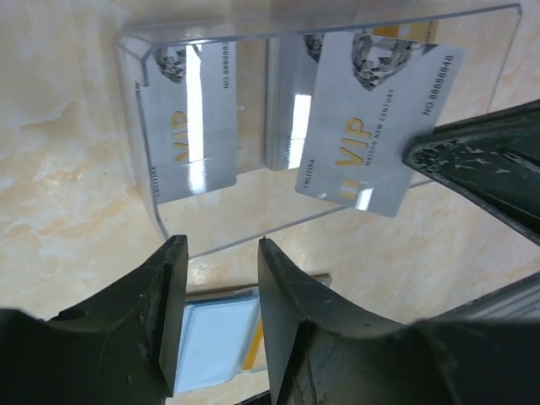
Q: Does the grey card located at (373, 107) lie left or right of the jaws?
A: right
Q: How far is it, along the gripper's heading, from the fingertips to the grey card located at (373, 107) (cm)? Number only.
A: 5.4
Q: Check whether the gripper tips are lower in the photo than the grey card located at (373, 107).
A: yes
